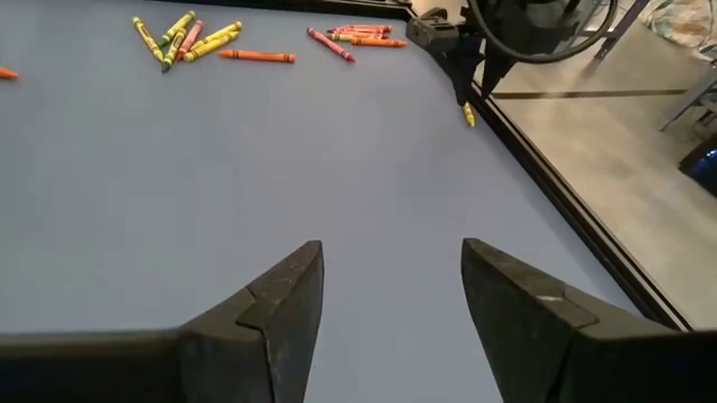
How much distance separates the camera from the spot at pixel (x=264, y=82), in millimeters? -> 419 millimeters
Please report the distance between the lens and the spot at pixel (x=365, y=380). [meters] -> 0.235 meters
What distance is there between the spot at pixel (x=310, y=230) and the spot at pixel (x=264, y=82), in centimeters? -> 21.0 centimeters
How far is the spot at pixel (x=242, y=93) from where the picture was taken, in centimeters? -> 39.6 centimeters
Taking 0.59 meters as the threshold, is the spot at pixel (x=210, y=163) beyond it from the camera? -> no
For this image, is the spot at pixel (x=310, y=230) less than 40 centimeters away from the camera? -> yes
